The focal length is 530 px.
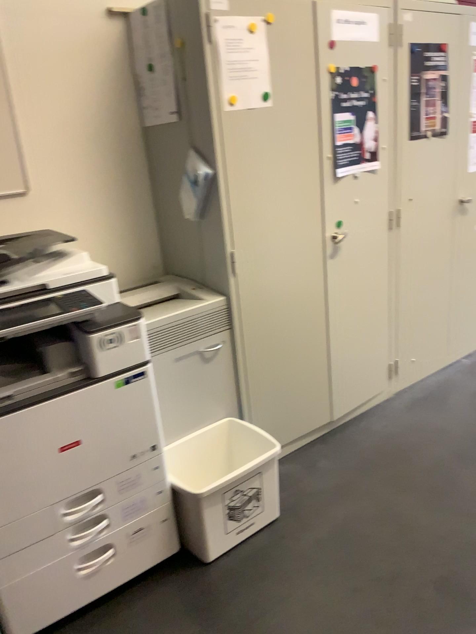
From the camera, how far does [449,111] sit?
263cm

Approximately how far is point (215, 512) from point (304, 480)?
56 centimetres

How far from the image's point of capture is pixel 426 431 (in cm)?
249

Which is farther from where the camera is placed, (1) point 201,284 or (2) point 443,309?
(2) point 443,309

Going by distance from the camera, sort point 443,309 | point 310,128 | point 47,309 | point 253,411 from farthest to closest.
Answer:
point 443,309
point 253,411
point 310,128
point 47,309

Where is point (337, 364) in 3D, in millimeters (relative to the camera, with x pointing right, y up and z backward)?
(476, -257, -2502)

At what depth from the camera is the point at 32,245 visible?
1.86 m

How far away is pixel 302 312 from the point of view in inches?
90.4

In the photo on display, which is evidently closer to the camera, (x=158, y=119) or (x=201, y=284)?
(x=158, y=119)

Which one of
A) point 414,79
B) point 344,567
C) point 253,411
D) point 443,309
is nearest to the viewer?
point 344,567

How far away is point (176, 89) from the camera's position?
6.61 ft

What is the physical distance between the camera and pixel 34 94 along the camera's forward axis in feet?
6.32

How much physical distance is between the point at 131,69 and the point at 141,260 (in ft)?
2.54

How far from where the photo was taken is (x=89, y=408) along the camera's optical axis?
1.54 m

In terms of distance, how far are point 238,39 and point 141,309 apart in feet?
3.29

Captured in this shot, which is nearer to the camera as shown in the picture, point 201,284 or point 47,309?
point 47,309

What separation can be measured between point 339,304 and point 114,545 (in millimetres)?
1379

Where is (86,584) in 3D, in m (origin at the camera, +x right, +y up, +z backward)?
(-0.48, -0.87, -1.67)

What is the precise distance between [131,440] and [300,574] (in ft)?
2.38

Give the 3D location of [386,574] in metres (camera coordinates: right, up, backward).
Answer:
(0.49, -0.86, -1.72)

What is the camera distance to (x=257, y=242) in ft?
6.80

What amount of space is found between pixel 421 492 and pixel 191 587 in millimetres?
959

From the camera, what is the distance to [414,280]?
2.82 meters
